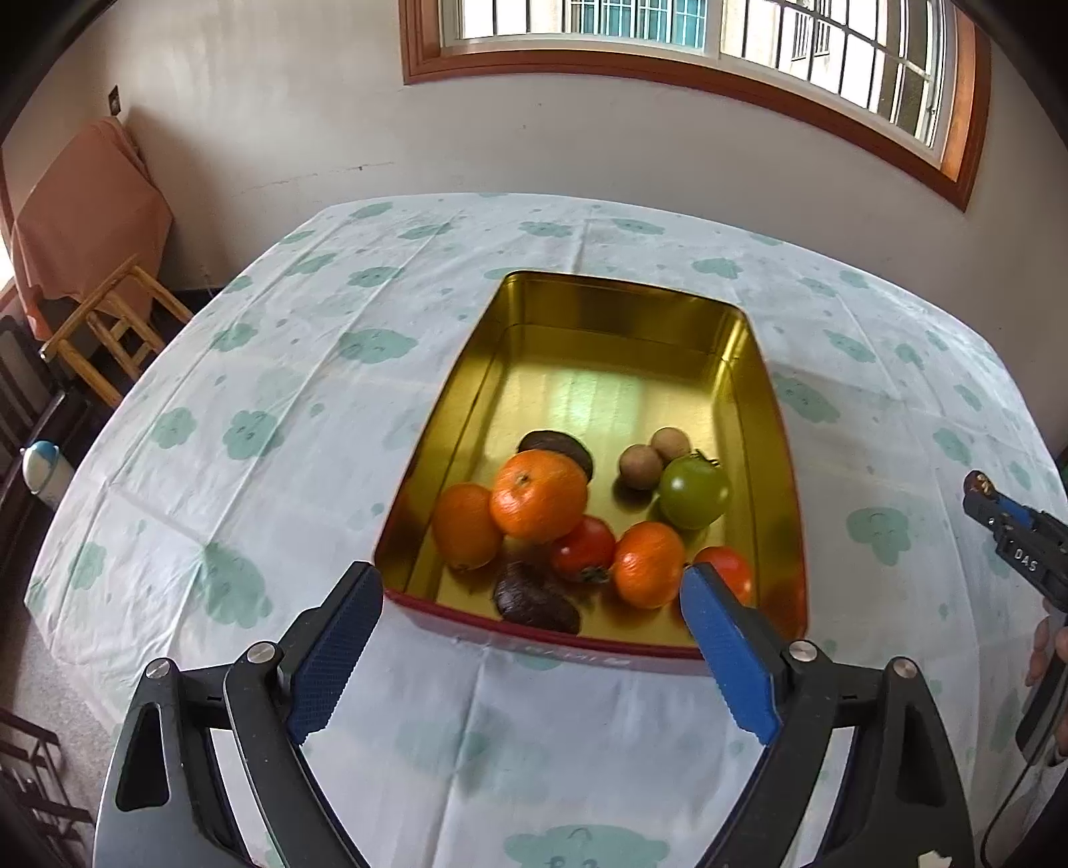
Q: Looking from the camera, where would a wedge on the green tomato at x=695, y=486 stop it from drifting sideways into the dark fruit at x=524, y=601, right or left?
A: left
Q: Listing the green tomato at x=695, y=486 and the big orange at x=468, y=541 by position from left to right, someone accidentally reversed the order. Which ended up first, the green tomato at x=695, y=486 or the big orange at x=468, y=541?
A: the green tomato
